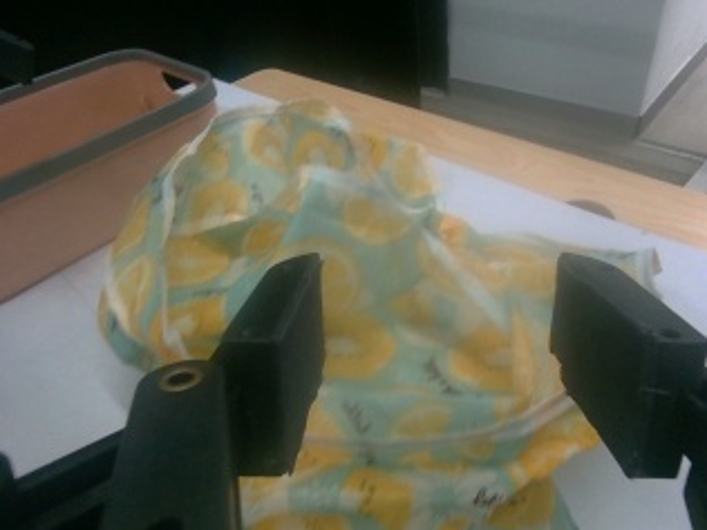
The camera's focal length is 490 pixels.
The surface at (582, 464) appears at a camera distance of 238 millimetres.
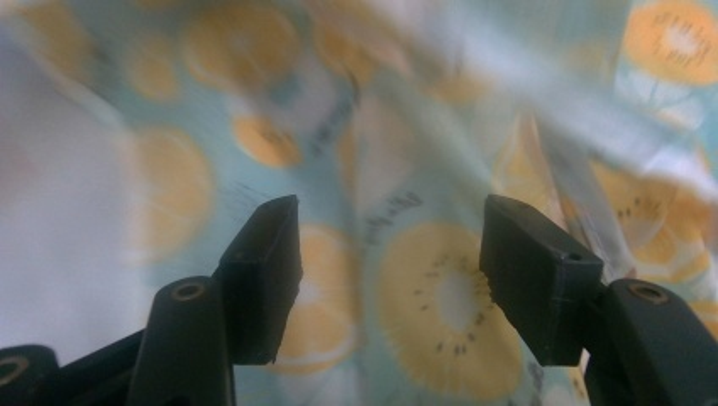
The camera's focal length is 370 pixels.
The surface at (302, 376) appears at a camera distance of 100 millimetres.
